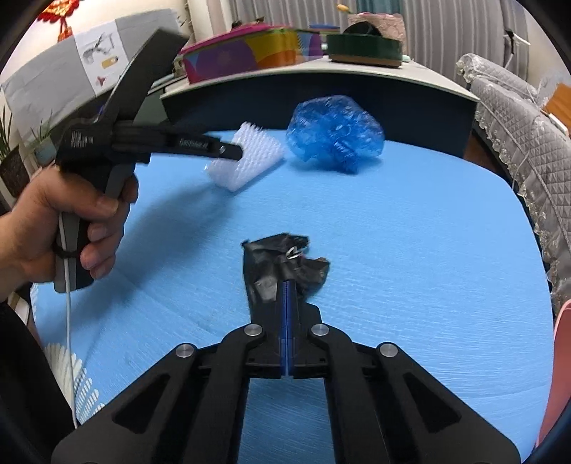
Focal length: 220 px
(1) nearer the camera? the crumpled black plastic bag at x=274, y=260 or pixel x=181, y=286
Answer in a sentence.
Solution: Looking at the crumpled black plastic bag at x=274, y=260 and pixel x=181, y=286, the camera sits closer to the crumpled black plastic bag at x=274, y=260.
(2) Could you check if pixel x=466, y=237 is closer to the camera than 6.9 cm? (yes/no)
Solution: No
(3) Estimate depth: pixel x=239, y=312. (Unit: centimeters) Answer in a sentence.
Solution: From the viewpoint of this photo, pixel x=239, y=312 is 14.2 cm away.
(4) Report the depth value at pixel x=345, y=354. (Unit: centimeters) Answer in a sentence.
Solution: The camera sees pixel x=345, y=354 at a depth of 6.7 cm.
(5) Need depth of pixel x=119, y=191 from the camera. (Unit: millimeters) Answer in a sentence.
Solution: Pixel x=119, y=191 has a depth from the camera of 128 mm.
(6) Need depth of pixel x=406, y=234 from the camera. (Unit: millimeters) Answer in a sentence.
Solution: The camera sees pixel x=406, y=234 at a depth of 165 mm.
